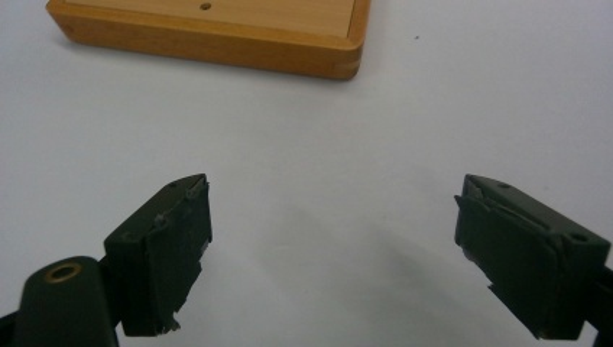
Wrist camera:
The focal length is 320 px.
(1) What is the distance between the camera and the spot at column 142, row 168?
Solution: 14.6 centimetres
(2) What's the camera depth reading for the spot at column 421, row 284?
Solution: 12.2 centimetres
(3) Is the spot at column 106, row 233 in excess of 7 centimetres from the lens? Answer yes or no.
Solution: Yes
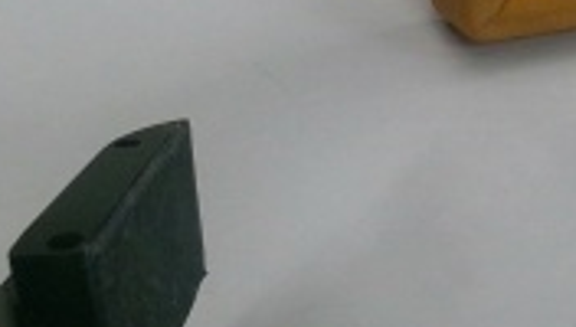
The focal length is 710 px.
(4) What is the distance between the camera and the spot at column 541, row 168?
Solution: 16.1 centimetres
(5) What's the camera depth reading for the spot at column 194, row 4?
Solution: 18.3 centimetres
(6) Is the spot at column 453, row 256 in excess of 7 centimetres from the lens? Answer yes or no.
Solution: Yes
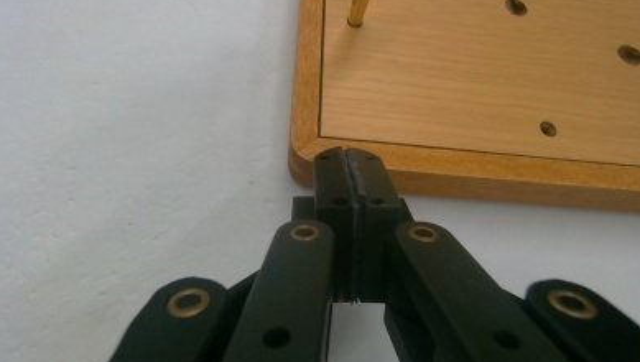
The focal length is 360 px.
(7) What is the distance between the camera and the spot at column 306, row 35?
Solution: 12.7 centimetres
(8) What's the camera depth reading for the spot at column 58, row 114?
Solution: 12.3 centimetres
(9) Is the spot at column 88, row 89 in excess of 30 centimetres from the lens? Answer yes or no.
Solution: No
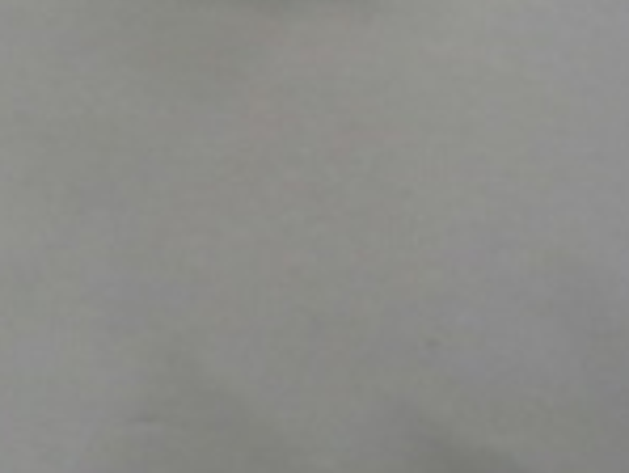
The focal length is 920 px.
(10) What is the distance between the camera and the spot at column 280, row 255?
Solution: 14.1 centimetres
(11) What's the camera depth reading for the spot at column 403, row 52?
Solution: 16.4 centimetres
(12) Is the spot at column 462, row 251 in excess of 9 centimetres from the lens? Answer yes or no.
Solution: Yes
